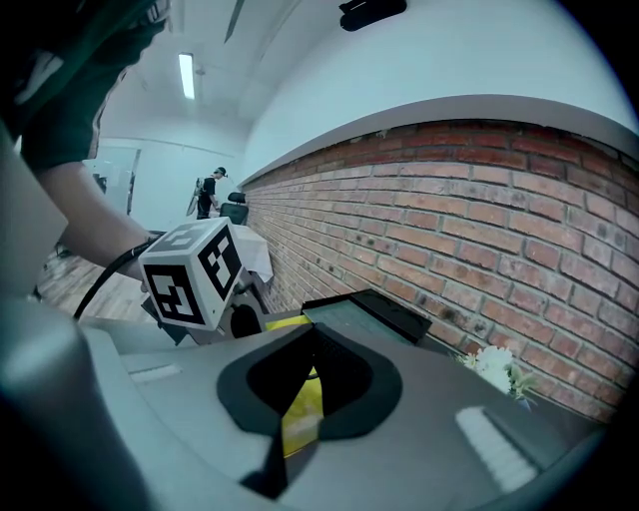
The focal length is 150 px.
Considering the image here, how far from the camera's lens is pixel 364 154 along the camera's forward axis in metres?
0.611

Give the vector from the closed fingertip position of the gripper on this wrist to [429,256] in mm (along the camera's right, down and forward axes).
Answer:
(358, -34, 294)

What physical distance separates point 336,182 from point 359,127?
29.5 cm

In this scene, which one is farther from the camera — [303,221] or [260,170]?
[260,170]

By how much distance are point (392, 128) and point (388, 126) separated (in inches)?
2.21

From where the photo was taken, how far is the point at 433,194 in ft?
1.289

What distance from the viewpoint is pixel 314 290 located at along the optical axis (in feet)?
2.780

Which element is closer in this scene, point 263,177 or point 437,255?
point 437,255

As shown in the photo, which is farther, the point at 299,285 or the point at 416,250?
the point at 299,285

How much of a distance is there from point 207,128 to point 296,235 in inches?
165.71

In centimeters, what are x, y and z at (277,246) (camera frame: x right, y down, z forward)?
(-34.5, -4.2, 131.0)

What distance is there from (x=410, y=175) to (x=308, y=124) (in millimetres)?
731

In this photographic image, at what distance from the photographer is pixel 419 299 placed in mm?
411

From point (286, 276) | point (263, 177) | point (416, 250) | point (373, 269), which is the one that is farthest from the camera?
point (263, 177)

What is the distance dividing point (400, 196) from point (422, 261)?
244 millimetres

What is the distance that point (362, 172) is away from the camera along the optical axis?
62.2 cm

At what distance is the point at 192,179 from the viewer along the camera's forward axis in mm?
2852

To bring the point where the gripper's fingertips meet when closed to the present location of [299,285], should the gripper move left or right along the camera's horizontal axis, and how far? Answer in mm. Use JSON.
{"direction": "left", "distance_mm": 105}

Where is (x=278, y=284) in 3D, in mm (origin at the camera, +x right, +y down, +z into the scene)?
(-321, 290, 1239)

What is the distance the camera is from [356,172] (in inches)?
25.62

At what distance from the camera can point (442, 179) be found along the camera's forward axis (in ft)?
1.198

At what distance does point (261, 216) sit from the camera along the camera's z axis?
179.6 centimetres

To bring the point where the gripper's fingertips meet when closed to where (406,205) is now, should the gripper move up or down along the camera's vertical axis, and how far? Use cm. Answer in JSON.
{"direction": "up", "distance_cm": 21.2}

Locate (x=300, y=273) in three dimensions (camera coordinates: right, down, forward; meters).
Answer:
(-0.105, 0.153, 0.980)

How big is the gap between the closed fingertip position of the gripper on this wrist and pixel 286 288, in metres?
1.064

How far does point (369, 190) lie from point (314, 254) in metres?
0.462

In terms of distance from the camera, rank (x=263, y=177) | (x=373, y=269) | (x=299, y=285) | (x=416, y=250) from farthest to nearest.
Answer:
(x=263, y=177)
(x=299, y=285)
(x=373, y=269)
(x=416, y=250)
